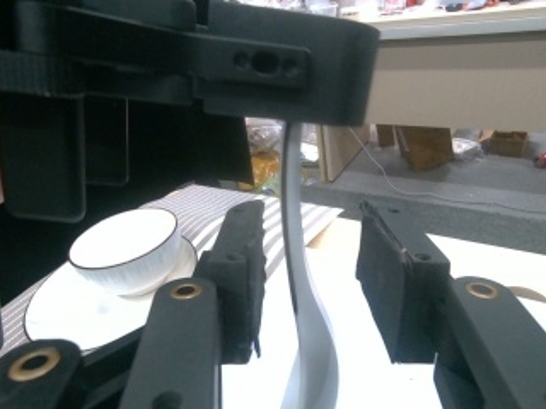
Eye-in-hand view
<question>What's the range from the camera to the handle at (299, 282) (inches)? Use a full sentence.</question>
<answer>Measured from the camera, the handle at (299, 282) is 3.3 inches away.</answer>
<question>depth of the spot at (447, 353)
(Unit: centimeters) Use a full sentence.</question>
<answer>The depth of the spot at (447, 353) is 8.7 centimeters.</answer>
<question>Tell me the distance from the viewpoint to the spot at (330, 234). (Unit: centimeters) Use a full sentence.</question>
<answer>The distance between the lens and the spot at (330, 234) is 49.3 centimeters.</answer>
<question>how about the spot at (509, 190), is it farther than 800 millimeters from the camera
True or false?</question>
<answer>true</answer>
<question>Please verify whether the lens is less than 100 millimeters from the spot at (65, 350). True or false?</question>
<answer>true</answer>
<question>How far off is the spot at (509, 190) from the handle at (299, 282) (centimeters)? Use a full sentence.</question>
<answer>Measured point to point, the handle at (299, 282) and the spot at (509, 190) are 187.2 centimeters apart.</answer>
